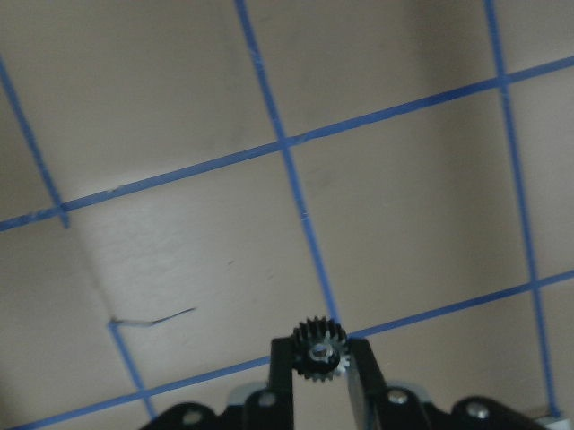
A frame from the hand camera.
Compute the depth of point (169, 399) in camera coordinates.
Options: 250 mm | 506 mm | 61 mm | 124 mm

506 mm

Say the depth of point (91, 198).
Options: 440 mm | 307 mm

440 mm

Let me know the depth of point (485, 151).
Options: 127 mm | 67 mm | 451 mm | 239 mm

451 mm

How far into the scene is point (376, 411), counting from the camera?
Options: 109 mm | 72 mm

109 mm

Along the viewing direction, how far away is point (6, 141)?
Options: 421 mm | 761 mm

421 mm

